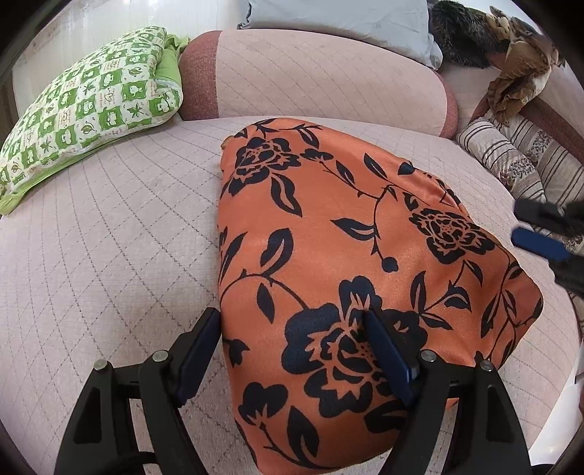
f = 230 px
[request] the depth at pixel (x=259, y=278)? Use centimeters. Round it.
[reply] 11 cm
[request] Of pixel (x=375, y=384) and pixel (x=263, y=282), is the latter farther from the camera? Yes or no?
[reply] yes
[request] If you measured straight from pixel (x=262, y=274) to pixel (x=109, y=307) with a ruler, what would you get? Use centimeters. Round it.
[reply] 14 cm
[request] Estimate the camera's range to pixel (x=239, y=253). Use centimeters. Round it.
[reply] 12 cm
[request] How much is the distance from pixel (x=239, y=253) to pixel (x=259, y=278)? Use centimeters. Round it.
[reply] 2 cm
